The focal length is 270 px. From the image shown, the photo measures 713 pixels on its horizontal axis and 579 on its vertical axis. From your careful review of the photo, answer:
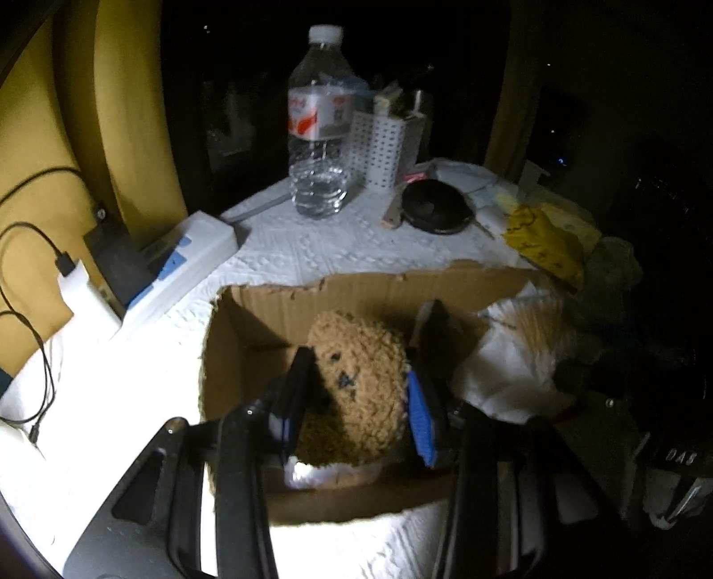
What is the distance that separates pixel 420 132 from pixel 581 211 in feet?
0.954

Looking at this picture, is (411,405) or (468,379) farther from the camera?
(468,379)

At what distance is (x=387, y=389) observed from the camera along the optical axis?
9.7 centimetres

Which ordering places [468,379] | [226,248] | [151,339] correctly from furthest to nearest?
1. [226,248]
2. [151,339]
3. [468,379]

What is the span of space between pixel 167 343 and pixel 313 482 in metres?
0.158

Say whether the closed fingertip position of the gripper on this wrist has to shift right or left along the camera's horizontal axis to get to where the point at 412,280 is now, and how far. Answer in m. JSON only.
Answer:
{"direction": "right", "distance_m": 0.039}

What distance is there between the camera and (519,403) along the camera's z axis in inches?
4.86

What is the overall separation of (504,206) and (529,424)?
38.0 centimetres

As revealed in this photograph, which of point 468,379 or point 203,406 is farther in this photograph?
point 468,379

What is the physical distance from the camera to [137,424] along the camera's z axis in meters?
0.136

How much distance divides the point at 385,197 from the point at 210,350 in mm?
316

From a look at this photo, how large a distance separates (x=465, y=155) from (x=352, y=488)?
2.810ft

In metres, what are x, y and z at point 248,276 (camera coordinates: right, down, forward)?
(-0.101, -0.011, 0.248)

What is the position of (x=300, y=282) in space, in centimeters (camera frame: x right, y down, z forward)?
(-5.0, -0.5, 25.0)

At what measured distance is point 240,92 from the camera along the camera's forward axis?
372 mm

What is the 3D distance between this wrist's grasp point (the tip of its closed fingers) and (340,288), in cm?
5.2

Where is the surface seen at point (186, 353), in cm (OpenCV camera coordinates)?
(-13.4, 5.3, 18.5)

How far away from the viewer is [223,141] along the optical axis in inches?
16.96

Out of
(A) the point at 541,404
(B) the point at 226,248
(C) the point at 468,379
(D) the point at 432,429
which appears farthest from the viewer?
(B) the point at 226,248

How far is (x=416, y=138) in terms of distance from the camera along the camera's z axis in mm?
351

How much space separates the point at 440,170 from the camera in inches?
15.75

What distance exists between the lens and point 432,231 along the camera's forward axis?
0.307 meters

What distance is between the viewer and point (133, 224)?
0.190 metres

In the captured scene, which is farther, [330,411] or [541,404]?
[541,404]

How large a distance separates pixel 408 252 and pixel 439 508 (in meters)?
0.248

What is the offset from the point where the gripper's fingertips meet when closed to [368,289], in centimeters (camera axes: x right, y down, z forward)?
(0.9, -3.3, 4.3)

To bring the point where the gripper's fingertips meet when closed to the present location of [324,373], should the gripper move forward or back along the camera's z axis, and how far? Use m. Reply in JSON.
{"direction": "back", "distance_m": 0.026}
